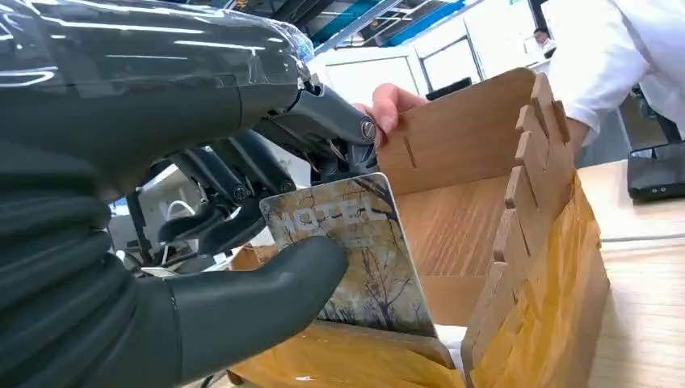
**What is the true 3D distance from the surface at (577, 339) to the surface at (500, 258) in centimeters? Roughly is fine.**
about 8 cm

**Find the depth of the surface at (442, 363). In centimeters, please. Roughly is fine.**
about 10 cm

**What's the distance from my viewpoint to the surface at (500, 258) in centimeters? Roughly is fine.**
about 12 cm

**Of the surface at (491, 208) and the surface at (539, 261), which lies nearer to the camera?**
the surface at (539, 261)

